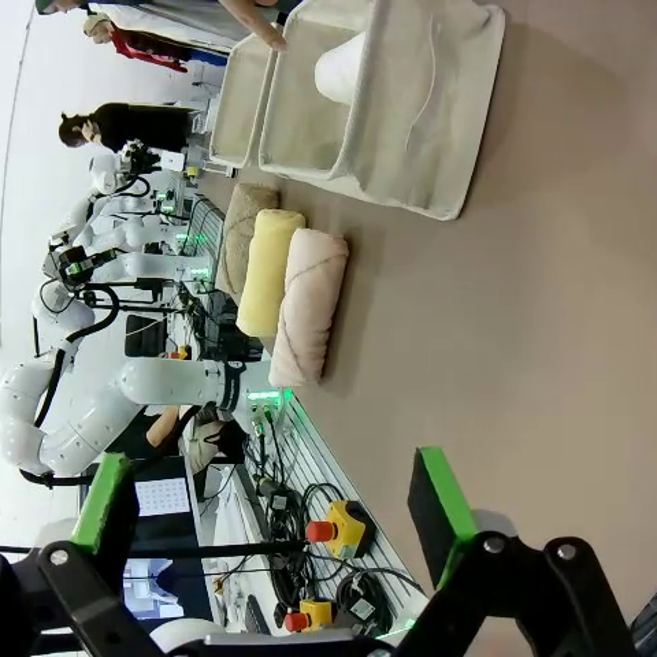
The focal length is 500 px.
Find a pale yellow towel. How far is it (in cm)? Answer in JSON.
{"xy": [275, 225], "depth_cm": 75.9}
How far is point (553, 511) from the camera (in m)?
0.30
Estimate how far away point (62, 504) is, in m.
3.33
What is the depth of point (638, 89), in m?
0.24
